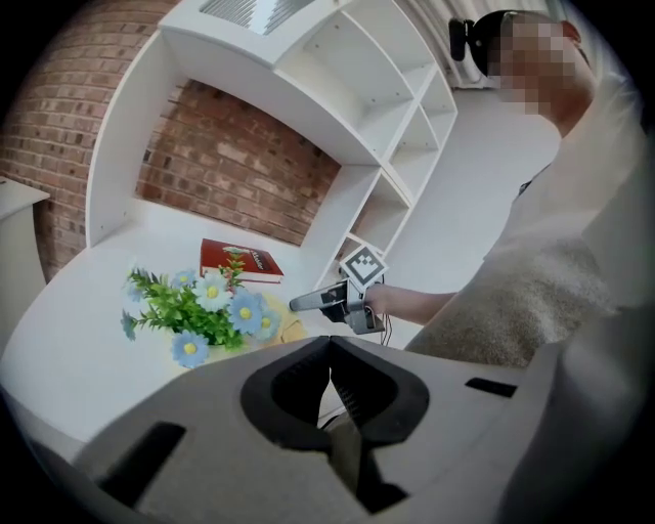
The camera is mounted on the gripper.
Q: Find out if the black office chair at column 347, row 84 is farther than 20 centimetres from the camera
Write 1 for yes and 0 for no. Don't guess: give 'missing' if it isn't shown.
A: missing
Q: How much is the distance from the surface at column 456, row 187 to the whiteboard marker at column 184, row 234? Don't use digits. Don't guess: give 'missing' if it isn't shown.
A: missing
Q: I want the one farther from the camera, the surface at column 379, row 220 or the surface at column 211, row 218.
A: the surface at column 379, row 220
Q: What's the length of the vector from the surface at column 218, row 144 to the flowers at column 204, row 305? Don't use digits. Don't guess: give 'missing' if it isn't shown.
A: sixty-one centimetres
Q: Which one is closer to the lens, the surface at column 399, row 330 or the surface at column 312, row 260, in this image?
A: the surface at column 312, row 260
